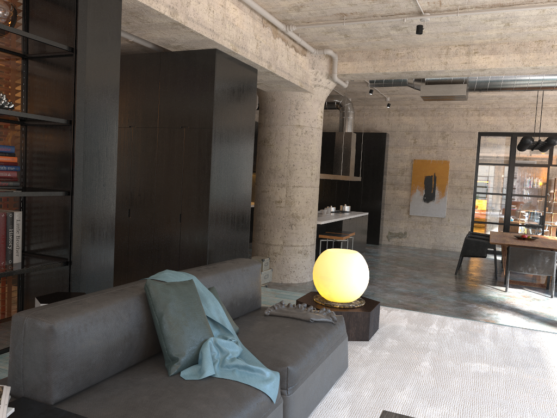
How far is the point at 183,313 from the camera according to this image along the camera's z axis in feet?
7.03

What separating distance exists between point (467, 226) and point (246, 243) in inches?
325

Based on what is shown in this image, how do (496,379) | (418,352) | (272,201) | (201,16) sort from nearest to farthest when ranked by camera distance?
(496,379) < (418,352) < (201,16) < (272,201)

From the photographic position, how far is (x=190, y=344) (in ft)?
6.82

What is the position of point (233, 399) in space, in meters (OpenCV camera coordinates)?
(-0.17, 0.74, 1.88)

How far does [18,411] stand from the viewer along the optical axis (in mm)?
1635

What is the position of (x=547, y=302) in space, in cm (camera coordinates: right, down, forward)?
(409, 143, 733)

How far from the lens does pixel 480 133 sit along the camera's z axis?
12.5 meters

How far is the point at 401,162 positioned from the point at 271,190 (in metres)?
6.49

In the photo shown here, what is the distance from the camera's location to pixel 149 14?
13.6 feet

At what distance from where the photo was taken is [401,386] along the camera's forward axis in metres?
2.92

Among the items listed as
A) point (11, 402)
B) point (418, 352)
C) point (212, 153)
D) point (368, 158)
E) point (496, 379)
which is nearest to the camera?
point (11, 402)

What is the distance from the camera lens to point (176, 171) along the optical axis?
5.42m

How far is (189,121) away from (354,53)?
3253 millimetres

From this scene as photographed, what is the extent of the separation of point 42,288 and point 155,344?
200cm

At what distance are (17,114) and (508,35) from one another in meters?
5.81

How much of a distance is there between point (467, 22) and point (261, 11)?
247cm

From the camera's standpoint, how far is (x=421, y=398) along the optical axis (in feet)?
9.11

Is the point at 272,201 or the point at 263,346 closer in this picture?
the point at 263,346

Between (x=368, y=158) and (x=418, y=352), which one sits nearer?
(x=418, y=352)

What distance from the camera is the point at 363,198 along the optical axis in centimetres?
1315

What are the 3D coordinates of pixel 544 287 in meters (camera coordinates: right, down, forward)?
(4.65, 1.37, 8.44)

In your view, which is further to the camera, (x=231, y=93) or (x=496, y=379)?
(x=231, y=93)
